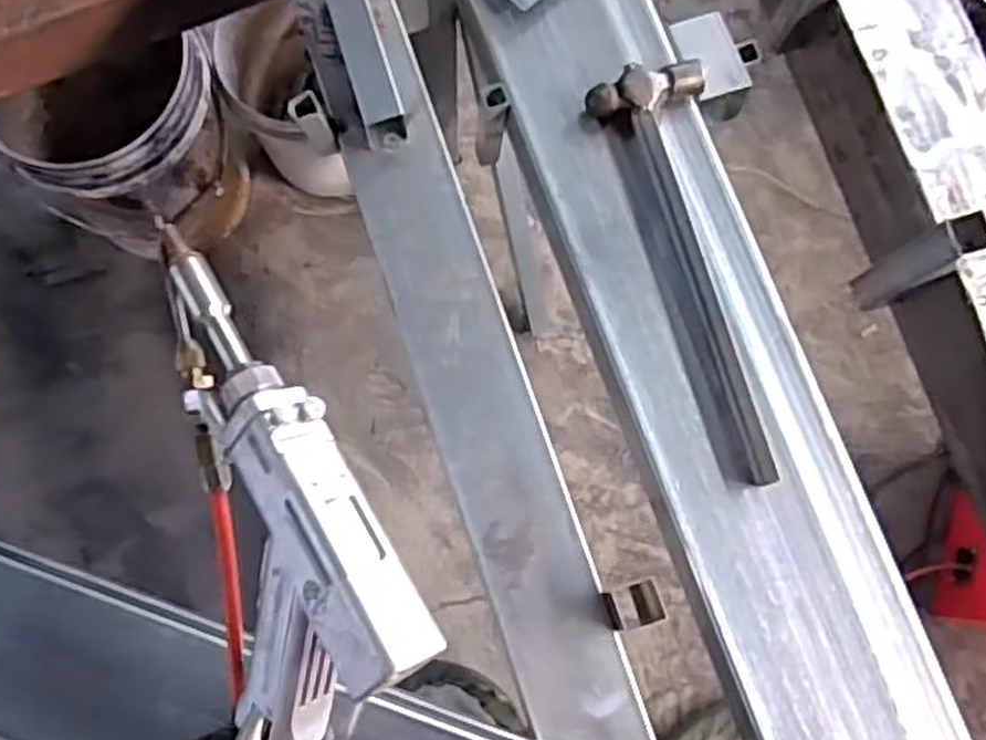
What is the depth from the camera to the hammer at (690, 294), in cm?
67.8
